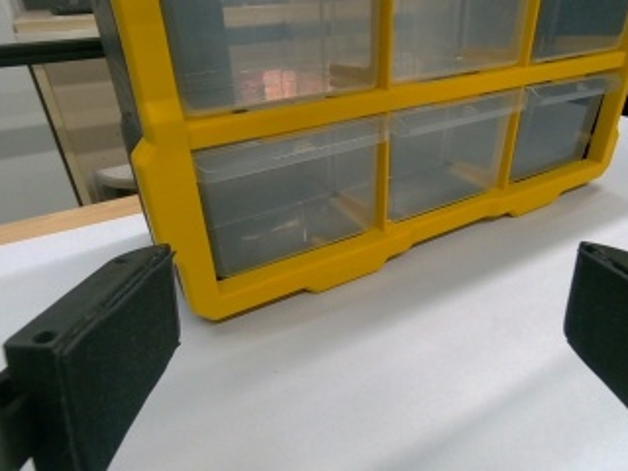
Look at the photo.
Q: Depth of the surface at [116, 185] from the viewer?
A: Somewhere near 1307 mm.
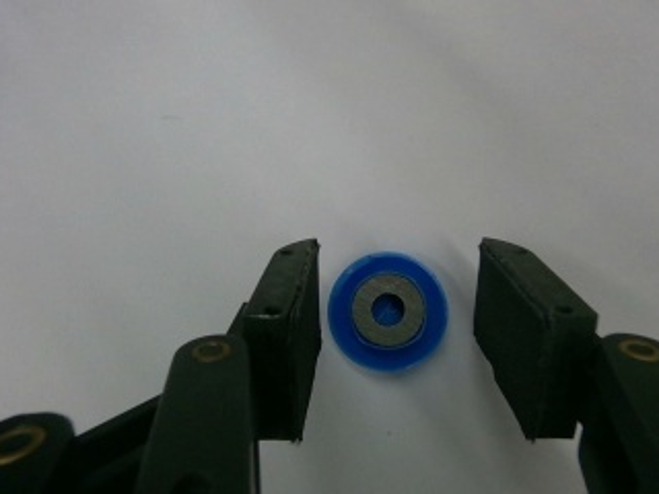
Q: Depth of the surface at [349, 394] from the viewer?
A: Somewhere near 111 mm.
